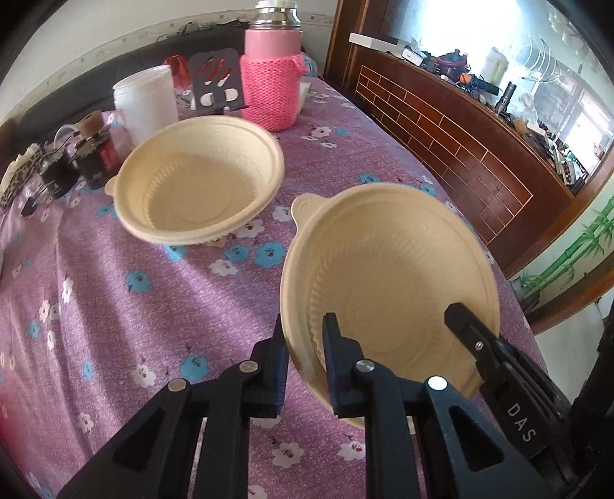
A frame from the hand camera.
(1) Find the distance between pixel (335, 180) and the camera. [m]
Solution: ~0.239 m
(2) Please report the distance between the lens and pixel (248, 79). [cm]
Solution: ~21.5 cm
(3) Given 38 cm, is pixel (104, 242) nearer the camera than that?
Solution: yes
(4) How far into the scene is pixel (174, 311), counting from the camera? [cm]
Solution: ~14.8 cm
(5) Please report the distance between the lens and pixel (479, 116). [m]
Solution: ~0.486 m
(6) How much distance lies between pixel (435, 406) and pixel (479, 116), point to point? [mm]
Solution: ~826 mm
